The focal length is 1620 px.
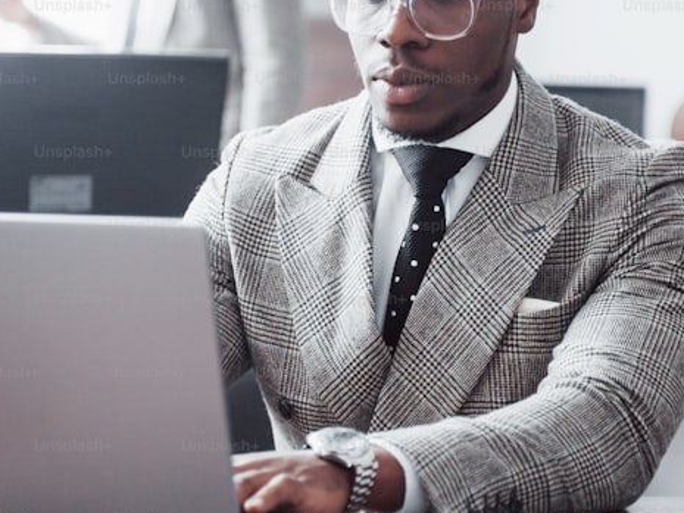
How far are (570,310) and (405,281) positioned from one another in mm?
167

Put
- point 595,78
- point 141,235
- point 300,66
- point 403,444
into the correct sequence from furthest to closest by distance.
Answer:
point 595,78, point 300,66, point 403,444, point 141,235

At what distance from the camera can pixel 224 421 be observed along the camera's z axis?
1.03m

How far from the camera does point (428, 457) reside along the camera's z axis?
129 centimetres

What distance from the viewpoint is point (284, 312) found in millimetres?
1650

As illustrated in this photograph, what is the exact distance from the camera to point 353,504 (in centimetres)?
125

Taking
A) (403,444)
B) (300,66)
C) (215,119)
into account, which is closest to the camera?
(403,444)

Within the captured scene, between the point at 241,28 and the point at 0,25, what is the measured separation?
52.5 inches

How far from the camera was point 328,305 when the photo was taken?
5.35 feet

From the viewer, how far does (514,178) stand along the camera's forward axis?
5.35ft

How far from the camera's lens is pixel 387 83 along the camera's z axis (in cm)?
161

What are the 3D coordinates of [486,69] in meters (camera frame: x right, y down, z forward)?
(0.15, -0.19, 1.65)

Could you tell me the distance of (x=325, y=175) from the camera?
170 cm

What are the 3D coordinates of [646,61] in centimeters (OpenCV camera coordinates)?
(87, -56, 465)

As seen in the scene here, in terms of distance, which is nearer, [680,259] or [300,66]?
[680,259]

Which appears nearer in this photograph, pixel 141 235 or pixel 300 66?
pixel 141 235

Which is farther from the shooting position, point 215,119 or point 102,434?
point 215,119

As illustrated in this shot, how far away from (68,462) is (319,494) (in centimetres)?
22

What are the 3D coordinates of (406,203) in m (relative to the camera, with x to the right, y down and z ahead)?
(0.07, -0.06, 1.68)

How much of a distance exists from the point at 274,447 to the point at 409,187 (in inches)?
17.0

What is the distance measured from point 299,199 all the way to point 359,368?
0.66 feet

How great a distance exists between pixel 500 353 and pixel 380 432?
0.21 metres

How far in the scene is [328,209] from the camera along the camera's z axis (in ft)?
5.48
